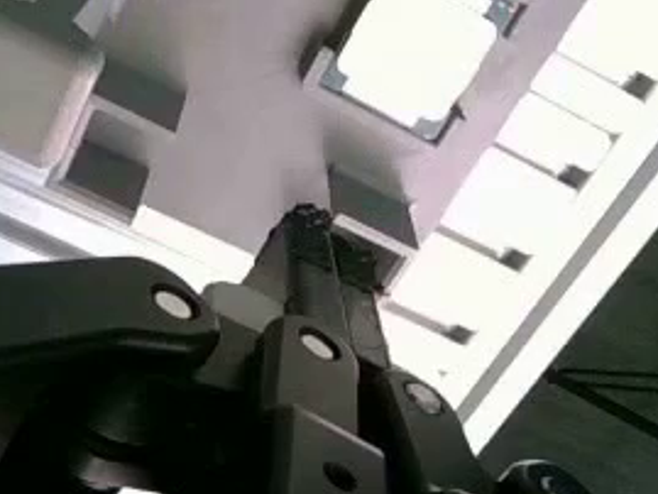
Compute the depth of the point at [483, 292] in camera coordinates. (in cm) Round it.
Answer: 41 cm
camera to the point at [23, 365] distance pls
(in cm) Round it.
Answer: 9 cm
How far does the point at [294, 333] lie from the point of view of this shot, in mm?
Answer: 119 mm
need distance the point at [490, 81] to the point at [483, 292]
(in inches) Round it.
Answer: 4 in
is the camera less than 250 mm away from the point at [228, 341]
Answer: Yes
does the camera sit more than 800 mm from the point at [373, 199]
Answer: No
